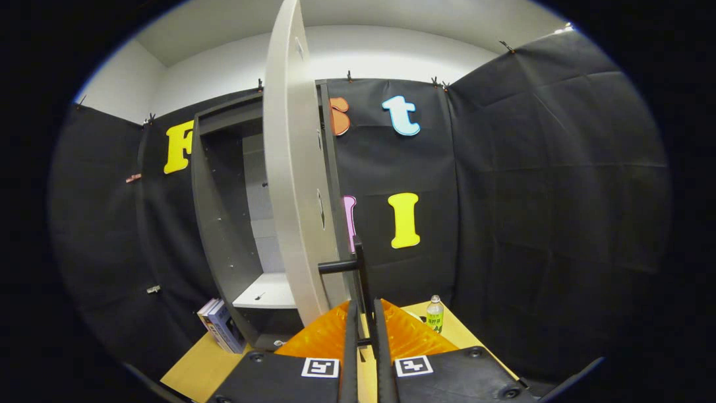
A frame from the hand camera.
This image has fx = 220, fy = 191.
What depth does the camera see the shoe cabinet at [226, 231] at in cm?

55.0 cm

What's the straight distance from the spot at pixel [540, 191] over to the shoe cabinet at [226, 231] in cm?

106.5 cm

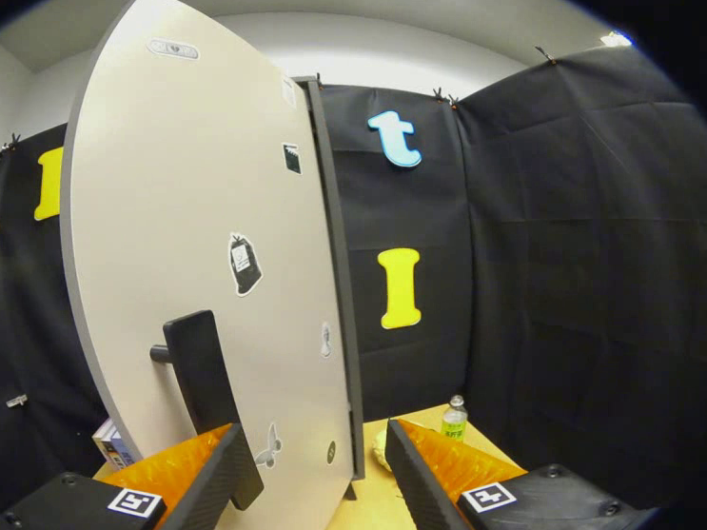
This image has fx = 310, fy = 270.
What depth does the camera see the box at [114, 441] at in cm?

38.8 cm

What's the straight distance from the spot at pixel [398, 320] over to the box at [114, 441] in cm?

90.7 cm

